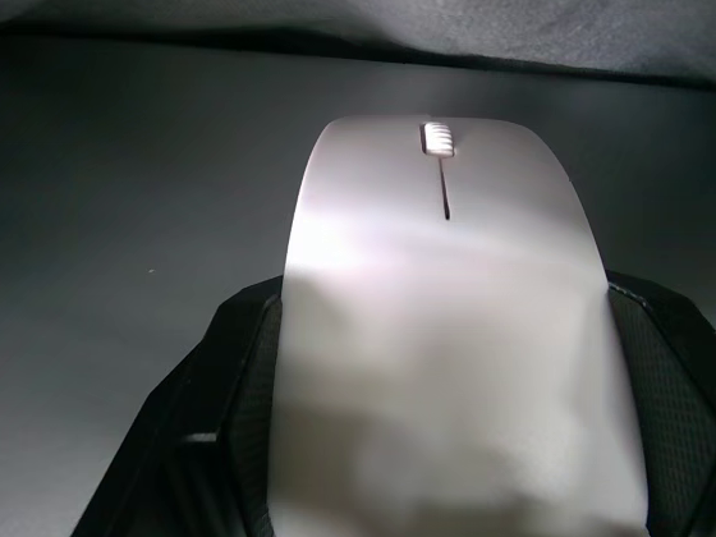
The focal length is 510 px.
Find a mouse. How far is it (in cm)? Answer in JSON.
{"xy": [454, 409], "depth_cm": 7.1}
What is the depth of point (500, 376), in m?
0.073
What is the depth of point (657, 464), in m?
0.069
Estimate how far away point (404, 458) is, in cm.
6.9
